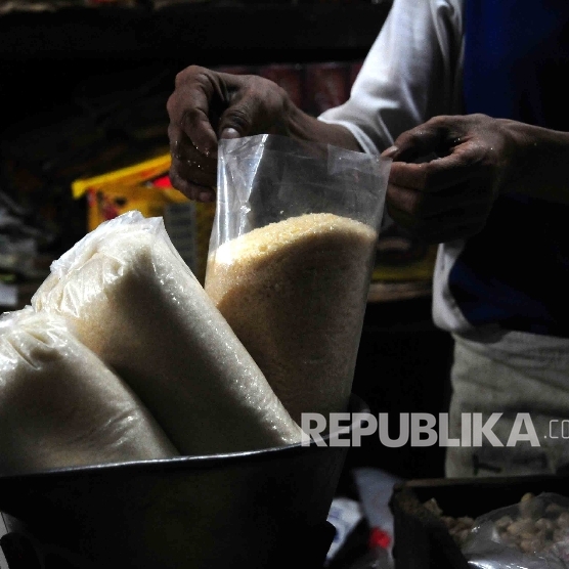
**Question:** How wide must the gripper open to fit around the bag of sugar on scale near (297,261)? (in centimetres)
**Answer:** 13.6 centimeters

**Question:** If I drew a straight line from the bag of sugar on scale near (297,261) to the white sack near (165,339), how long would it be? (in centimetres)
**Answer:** 13.8 centimeters

